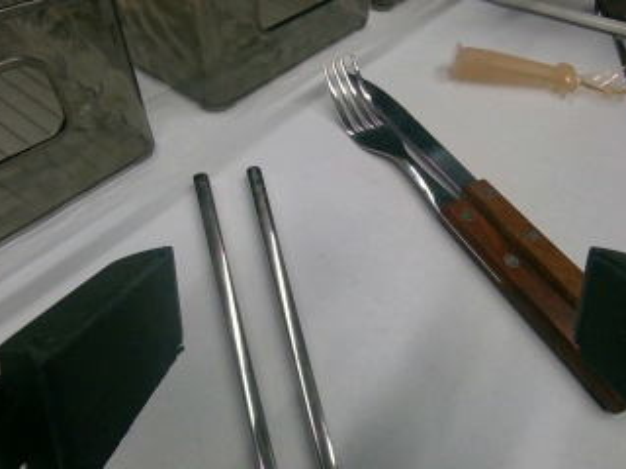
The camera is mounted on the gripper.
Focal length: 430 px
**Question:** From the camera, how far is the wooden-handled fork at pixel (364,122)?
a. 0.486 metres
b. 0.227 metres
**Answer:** b. 0.227 metres

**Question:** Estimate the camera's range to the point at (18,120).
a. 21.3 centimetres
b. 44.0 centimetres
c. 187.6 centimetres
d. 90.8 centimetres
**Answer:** a. 21.3 centimetres

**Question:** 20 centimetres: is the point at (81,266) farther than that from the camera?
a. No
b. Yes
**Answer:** a. No

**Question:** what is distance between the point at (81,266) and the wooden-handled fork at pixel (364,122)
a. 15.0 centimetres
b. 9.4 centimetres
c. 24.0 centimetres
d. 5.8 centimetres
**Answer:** a. 15.0 centimetres

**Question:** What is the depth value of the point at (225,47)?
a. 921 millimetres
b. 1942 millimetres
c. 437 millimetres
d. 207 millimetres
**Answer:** d. 207 millimetres

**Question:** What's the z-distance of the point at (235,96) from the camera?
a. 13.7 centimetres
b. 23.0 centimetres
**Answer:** b. 23.0 centimetres

